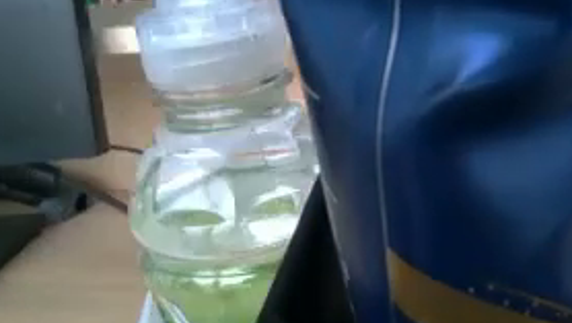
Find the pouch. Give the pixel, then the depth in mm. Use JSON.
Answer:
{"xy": [482, 93], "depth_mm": 51}

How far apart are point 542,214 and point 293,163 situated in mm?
137

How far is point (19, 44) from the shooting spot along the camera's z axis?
1.625ft

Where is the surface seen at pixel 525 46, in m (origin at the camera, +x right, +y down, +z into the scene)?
(0.019, -0.009, 0.050)

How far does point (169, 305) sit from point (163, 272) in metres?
0.013

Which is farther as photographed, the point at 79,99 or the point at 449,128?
the point at 79,99

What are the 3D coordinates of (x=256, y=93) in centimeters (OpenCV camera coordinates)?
(-0.8, -1.9, 19.3)

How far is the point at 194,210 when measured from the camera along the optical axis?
191mm

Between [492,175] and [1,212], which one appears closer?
[492,175]

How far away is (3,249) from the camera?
2.052 ft

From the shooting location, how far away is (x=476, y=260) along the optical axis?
0.192 feet

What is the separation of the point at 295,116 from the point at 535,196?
0.472ft

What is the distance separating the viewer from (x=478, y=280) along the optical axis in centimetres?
6.0

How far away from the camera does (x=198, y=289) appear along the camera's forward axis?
0.201m

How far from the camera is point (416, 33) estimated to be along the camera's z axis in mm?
53

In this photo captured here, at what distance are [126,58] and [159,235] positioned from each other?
441 millimetres

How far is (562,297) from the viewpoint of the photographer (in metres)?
0.061

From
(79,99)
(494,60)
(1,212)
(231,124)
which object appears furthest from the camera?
(1,212)

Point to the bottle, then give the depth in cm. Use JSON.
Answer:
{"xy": [217, 217], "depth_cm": 19.0}
